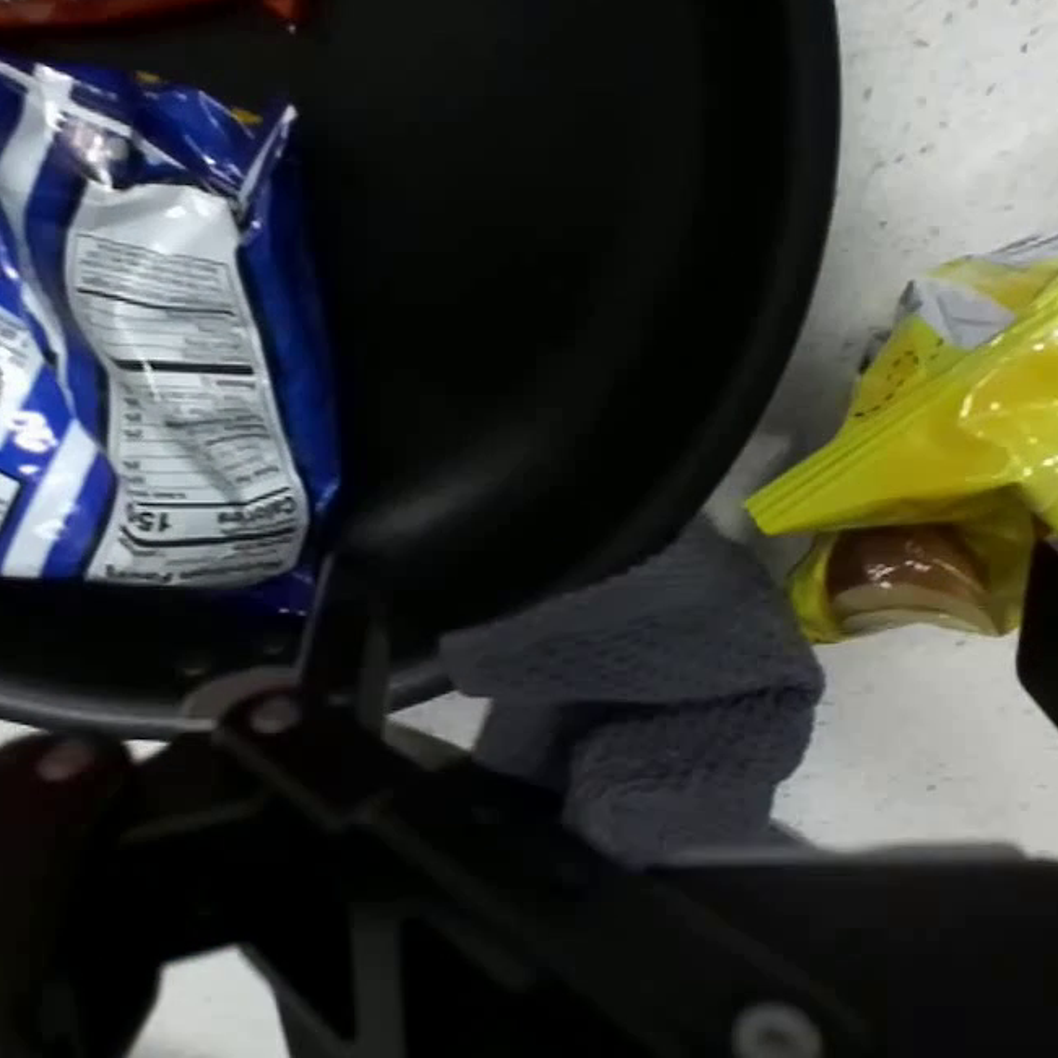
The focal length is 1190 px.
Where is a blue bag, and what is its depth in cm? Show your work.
Pixel: (99, 434)
Edge pixels: (30, 577), (88, 70)
Apparent span = √((88 − 30)² + (577 − 70)²) = 510 px
Real span ≈ 11.6 cm
Depth = focal length × real span / apparent span = 1190 × 11.6 / 510 = 27.1 cm
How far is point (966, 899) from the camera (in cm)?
8.8
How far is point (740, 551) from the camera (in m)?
0.291
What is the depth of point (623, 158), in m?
0.276
